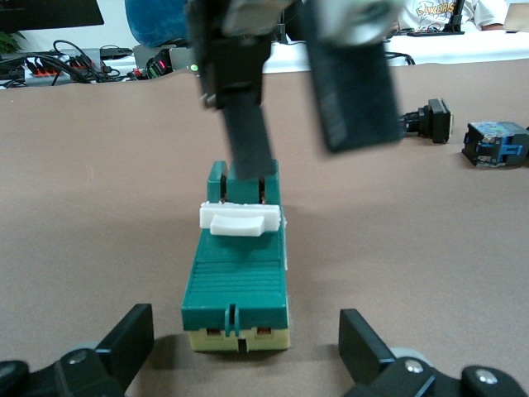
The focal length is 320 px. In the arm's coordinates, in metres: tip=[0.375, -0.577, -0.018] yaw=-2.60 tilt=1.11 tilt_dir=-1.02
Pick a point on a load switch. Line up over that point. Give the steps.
Load switch: at (239, 272)
Spot straight below the gripper: (246, 323)
Gap right in the image ≈ -0.001 m
Gap up in the image ≈ -0.003 m
Image right, in the arm's axes = (cos(yaw), sin(yaw)) = (cos(-2.60), sin(-2.60)) = (-0.857, -0.516)
Image up, in the arm's axes = (-sin(yaw), cos(yaw)) = (0.516, -0.857)
Move = gap right × image right + gap up × image up = -0.001 × (-0.857, -0.516) + (-0.003) × (0.516, -0.857) = (-0.001, 0.003) m
Target = tip + move = (0.375, -0.577) + (-0.001, 0.003) = (0.374, -0.574) m
Length of the move = √((-0.001)² + 0.003²) = 0.003 m
Lined up before moving (within 0.02 m)? 0.003 < 0.02, so yes
